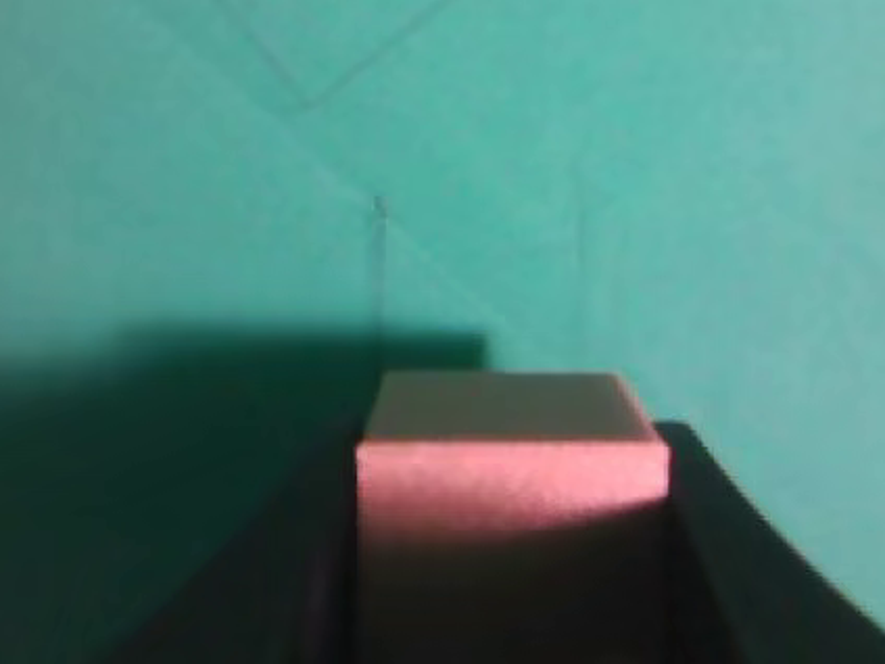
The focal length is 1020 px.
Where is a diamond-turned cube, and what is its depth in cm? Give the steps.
Location: (512, 491)
Edge pixels: (360, 551), (660, 551)
Size in pixels = 660 - 360 = 300 px
Actual size ~ 2.9 cm
Depth = focal length * actual size / size in pixels = 1020 * 2.9 / 300 = 9.9 cm
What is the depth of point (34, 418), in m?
0.146
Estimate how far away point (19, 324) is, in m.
0.145
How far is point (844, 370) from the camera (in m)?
0.156
